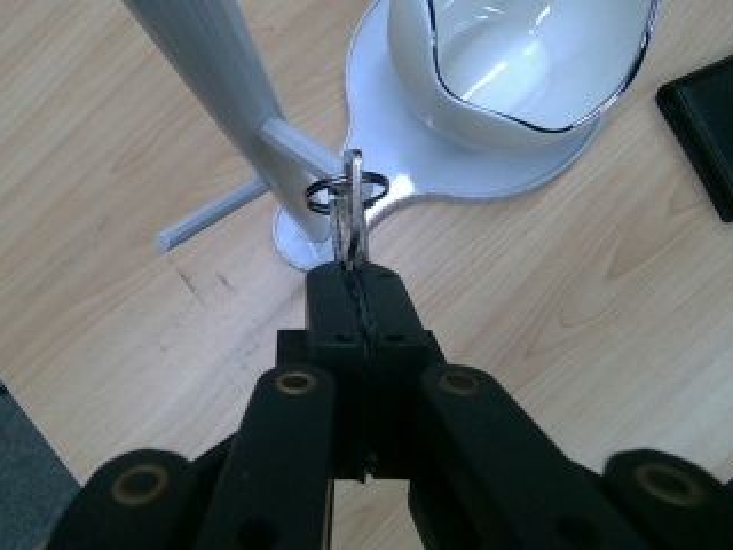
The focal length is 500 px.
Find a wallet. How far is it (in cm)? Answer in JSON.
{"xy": [720, 104], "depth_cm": 29.9}
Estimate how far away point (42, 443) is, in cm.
98.7
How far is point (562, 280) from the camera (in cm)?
31.4
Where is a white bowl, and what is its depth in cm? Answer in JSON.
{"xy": [514, 67], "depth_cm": 31.6}
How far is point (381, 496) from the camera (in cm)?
31.4
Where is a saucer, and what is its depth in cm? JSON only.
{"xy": [434, 168], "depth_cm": 31.9}
